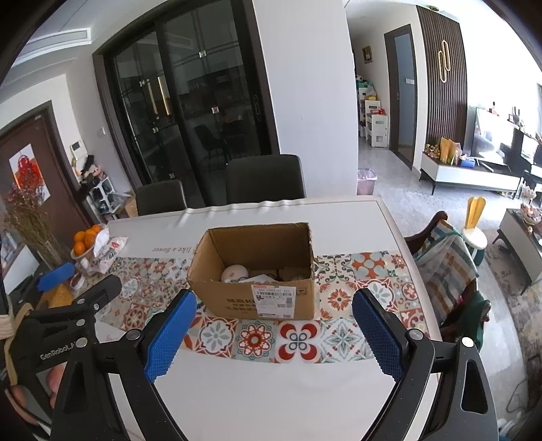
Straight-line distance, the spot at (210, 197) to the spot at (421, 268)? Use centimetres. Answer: 184.4
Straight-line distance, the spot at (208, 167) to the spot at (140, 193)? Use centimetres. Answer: 88.0
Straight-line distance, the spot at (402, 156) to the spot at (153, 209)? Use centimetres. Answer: 343.3
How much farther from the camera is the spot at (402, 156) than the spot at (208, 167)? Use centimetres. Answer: 100.1
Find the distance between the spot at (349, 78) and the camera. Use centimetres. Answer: 106.2
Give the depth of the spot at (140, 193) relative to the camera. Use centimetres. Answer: 95.9
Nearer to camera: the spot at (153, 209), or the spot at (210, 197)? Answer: spot at (153, 209)
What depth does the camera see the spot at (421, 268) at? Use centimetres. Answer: 49.5
